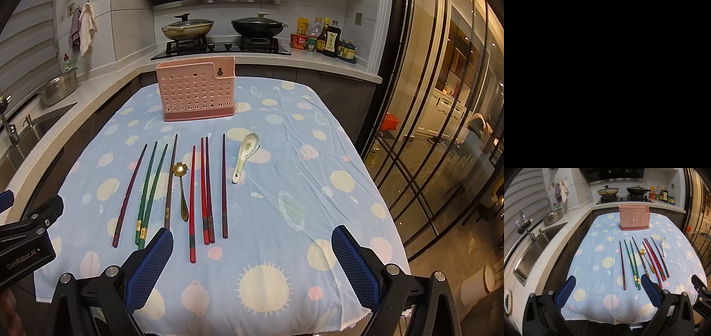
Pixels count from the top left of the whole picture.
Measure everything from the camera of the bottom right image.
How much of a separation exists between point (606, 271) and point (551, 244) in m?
0.35

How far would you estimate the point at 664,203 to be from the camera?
0.77 meters

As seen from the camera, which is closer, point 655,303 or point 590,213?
point 655,303

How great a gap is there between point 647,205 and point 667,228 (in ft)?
0.73

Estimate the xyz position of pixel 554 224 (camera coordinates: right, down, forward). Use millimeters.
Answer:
(-546, -274, 646)

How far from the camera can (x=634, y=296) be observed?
0.20m

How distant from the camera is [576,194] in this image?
0.70m

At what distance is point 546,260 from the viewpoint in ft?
0.93

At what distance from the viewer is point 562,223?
584 mm

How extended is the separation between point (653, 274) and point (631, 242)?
186 millimetres

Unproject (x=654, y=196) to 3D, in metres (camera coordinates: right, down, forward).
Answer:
(0.770, -0.902, 0.892)

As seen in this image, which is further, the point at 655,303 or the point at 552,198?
the point at 552,198

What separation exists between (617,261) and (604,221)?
38.6cm

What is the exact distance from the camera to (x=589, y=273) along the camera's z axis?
0.28 metres

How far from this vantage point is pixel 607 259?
1.047 feet

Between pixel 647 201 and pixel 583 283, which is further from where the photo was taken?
pixel 647 201

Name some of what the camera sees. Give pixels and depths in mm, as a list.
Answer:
- cloth (594, 245): 392 mm

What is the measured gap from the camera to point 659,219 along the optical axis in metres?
0.52
